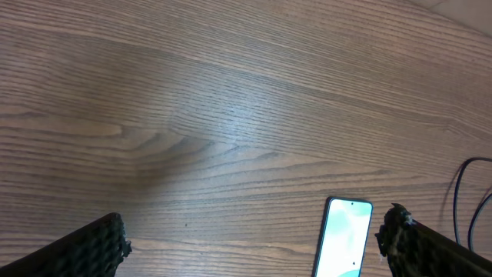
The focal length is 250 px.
Compute the distance along the gripper's forward axis from the finger tips to the phone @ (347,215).
[A] 20.0 cm
[B] 13.0 cm
Answer: [A] 20.0 cm
Left or right: which way must the jaws travel to line up with the phone?
[A] right
[B] left
Answer: [A] right
